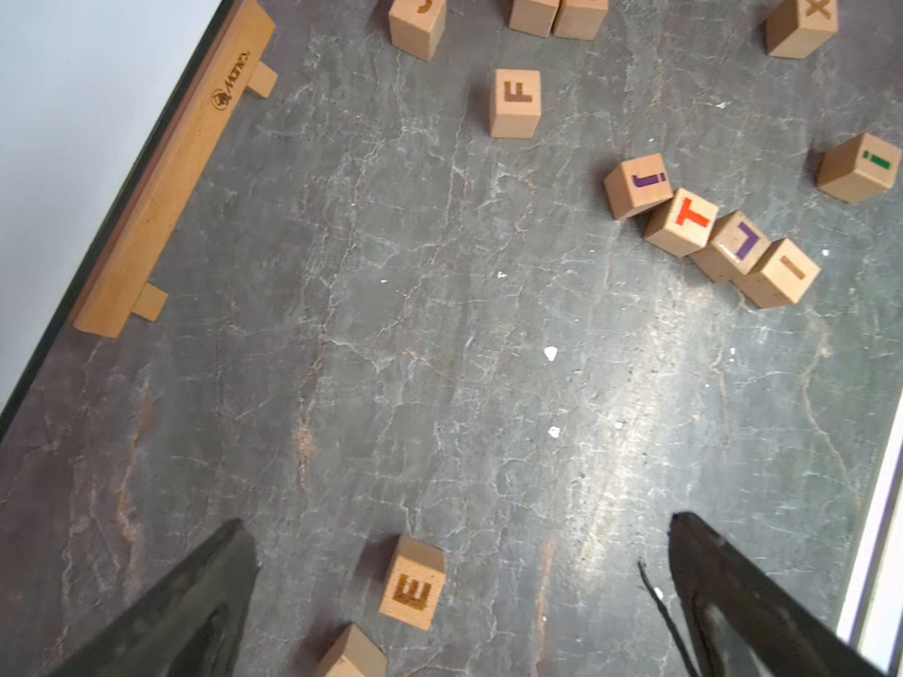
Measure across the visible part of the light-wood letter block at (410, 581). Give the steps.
Real size ≈ 3.1 cm
Edge pixels: (388, 574), (441, 591)
Apparent size = √((441 − 388)² + (591 − 574)²) = 56 px
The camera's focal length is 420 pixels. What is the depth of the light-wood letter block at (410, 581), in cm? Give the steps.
Distance = focal length × real size ÷ apparent size = 420 × 3.1 ÷ 56 = 23.2 cm
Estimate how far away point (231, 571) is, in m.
0.09
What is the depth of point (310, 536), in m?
0.26
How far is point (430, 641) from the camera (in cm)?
25.9
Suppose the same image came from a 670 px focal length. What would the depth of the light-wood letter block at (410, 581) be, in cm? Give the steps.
Distance = focal length × real size ÷ apparent size = 670 × 3.1 ÷ 56 = 37.1 cm
